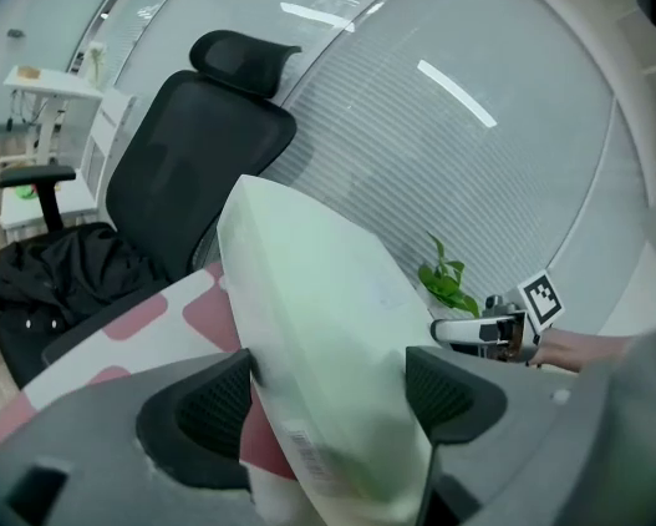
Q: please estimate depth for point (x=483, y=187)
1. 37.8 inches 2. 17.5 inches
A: 2. 17.5 inches
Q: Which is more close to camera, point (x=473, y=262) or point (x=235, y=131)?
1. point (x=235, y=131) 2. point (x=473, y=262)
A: 1. point (x=235, y=131)
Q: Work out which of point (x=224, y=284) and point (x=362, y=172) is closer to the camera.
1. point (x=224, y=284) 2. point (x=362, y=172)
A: 1. point (x=224, y=284)
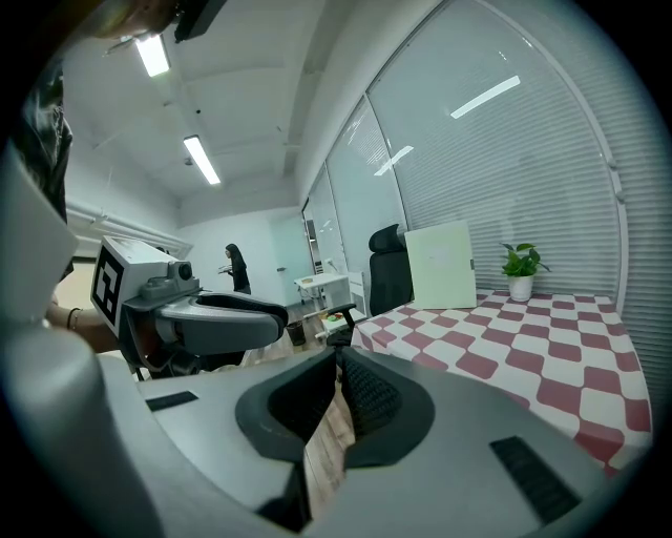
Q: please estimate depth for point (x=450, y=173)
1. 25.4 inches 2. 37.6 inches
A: 1. 25.4 inches
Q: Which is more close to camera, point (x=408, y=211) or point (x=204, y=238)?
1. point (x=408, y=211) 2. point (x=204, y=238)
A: 1. point (x=408, y=211)
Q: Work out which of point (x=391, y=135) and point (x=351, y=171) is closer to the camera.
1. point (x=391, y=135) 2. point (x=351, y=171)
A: 1. point (x=391, y=135)
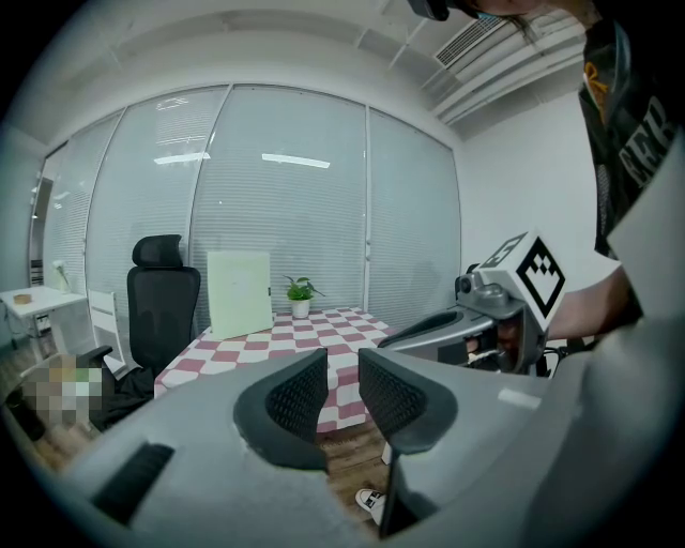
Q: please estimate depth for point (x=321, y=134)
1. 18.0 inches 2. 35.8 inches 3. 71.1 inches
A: 2. 35.8 inches
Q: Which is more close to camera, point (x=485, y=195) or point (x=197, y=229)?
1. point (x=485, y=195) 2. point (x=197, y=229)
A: 2. point (x=197, y=229)
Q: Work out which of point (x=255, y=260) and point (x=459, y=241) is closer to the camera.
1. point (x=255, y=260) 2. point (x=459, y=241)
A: 1. point (x=255, y=260)
